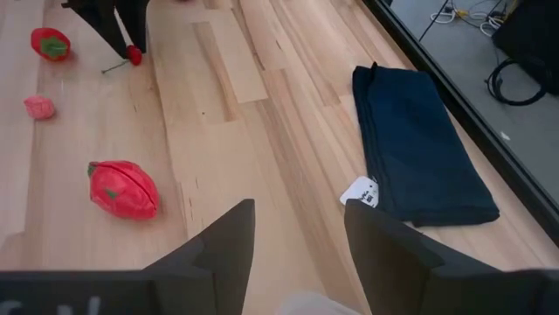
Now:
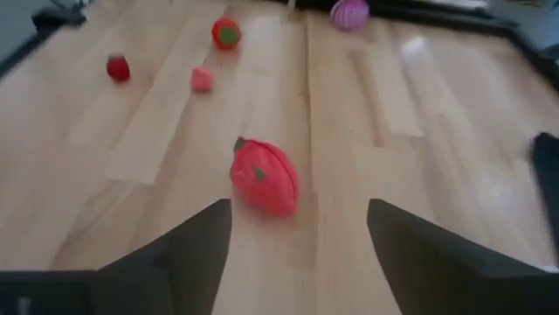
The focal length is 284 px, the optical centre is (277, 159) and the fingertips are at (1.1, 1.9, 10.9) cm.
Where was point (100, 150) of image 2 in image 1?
out of view
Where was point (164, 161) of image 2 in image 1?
[28, 204]
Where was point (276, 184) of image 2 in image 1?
[130, 197]
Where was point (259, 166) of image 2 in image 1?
[111, 188]
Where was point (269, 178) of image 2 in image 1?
[123, 196]
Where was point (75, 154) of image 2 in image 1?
out of view
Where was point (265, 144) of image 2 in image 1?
[112, 165]
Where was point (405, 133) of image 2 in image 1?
[251, 100]
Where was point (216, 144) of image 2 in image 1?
[76, 170]
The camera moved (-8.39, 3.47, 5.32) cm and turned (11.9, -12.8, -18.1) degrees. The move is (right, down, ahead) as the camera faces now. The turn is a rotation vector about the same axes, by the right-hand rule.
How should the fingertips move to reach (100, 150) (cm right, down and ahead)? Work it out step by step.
In image 1: out of view, so can't triangulate
Depth ≈ 25.6 cm
Right of the camera = (x - centre x) · depth / focal length = (100 - 277) · 25.6 / 284 = -16.0 cm
Down from the camera = (y - centre y) · depth / focal length = (150 - 159) · 25.6 / 284 = -0.8 cm
Offset = (right, down, depth) - fingertips = (-16.0, -0.8, 25.6) - (1.1, 1.9, 10.9) = (-17.1, -2.7, 14.7) cm
Would the fingertips close on that exact spot? no
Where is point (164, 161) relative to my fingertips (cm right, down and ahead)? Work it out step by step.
In image 1: (28, 204)
Lens distortion: small
Without the rotation = (28, 204) rotated by (-11.9, 12.8, 18.1) degrees = (108, 192)
Parallax in x = 108 - 164 = -56 px
Pixels from centre = 108 - 277 = -169 px
Depth = (focal length · move right - pixels from centre · move ahead) / parallax = (284 · (-8.39) - (-169) · 5.32) / (-56) = (-2382.76 - (-899.08)) / (-56) = -1483.68 / (-56) = 26.5 cm
Right of the camera = (x - centre x) · depth / focal length = (164 - 277) · 26.5 / 284 = -10.5 cm
Down from the camera = (y - centre y) · depth / focal length = (161 - 159) · 26.5 / 284 = 0.2 cm
Offset = (right, down, depth) - fingertips = (-10.5, 0.2, 26.5) - (1.1, 1.9, 10.9) = (-11.6, -1.7, 15.6) cm
Would the fingertips close on that exact spot? no
